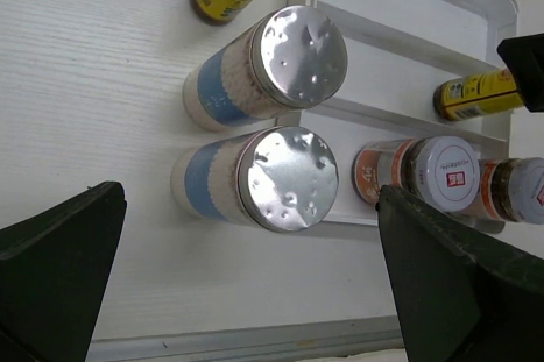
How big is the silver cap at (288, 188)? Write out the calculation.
Real size: about 5.5 cm
Endpoints: (288, 127), (288, 231)
Size in pixels = 231 - 127 = 104 px
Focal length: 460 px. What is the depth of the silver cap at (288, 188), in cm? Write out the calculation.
Distance from the camera = focal length * real size / size in pixels = 460 * 5.5 / 104 = 24.3 cm
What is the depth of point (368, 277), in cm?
44.1
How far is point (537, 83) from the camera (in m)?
0.350
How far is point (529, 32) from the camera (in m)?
0.585
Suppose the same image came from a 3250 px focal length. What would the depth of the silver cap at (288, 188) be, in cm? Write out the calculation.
Distance from the camera = focal length * real size / size in pixels = 3250 * 5.5 / 104 = 171.9 cm
